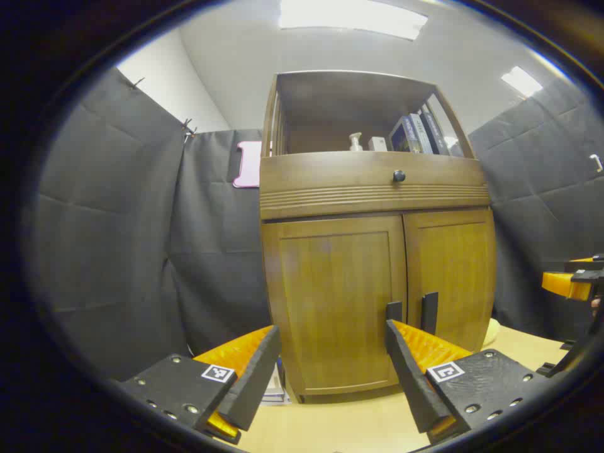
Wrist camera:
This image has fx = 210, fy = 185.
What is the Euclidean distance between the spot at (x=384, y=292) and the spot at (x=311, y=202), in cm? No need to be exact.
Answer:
Best guess: 19 cm.
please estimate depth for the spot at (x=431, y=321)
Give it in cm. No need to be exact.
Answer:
24 cm from the camera.
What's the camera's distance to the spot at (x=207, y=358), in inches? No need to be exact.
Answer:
That's 3 in.
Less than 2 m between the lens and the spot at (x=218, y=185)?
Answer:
Yep.
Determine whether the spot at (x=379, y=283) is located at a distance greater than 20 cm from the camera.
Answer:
Yep.
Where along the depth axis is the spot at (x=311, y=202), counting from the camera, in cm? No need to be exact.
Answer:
Around 29 cm.
